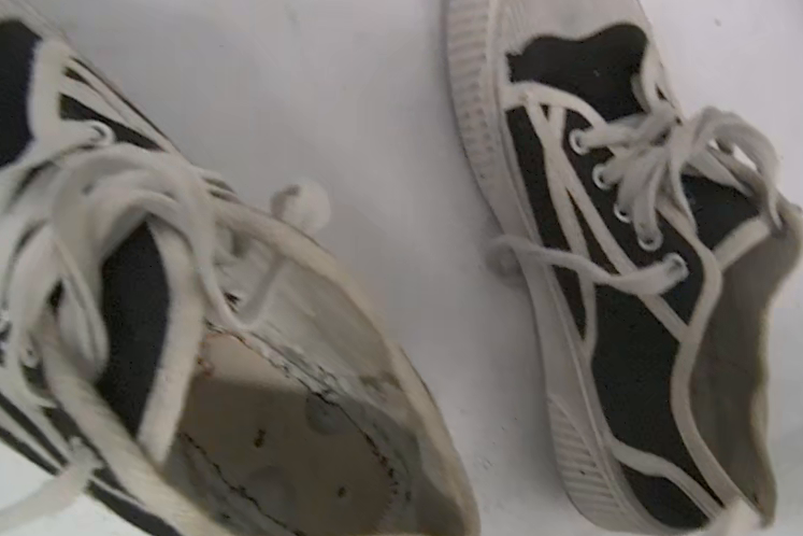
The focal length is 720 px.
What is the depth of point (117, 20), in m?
0.233
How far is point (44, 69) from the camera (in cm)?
16.8
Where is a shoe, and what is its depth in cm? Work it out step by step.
Position in the image: (649, 222)
Edge pixels: (505, 251), (775, 172)
Span in the image = √((775 - 505)² + (251 - 172)²) = 281 px
Physical span ≈ 10.0 cm
Depth = focal length · physical span / span in the image = 720 · 10.0 / 281 = 25.6 cm
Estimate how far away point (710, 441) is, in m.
0.261
